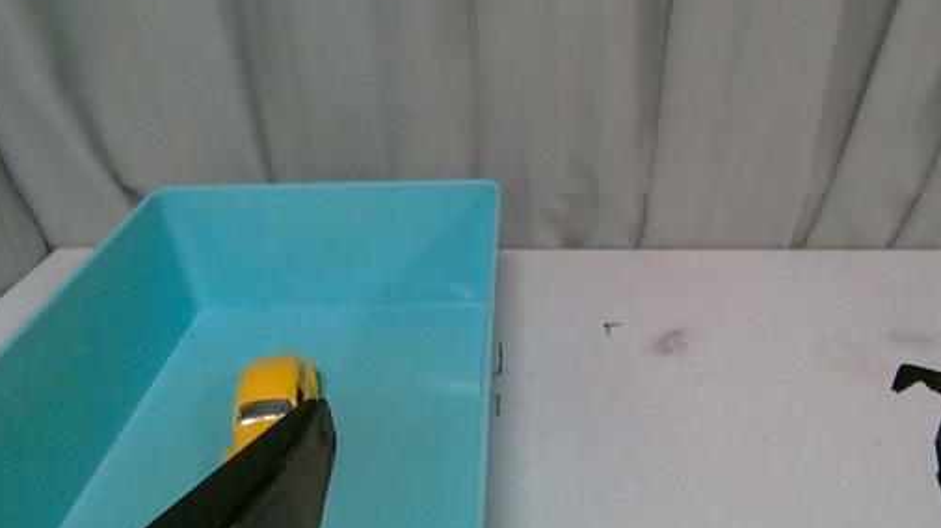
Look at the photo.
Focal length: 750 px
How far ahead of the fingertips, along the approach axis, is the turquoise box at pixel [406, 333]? 0.344 meters
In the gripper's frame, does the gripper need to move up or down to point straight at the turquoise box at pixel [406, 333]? Down
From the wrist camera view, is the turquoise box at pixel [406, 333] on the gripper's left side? Yep
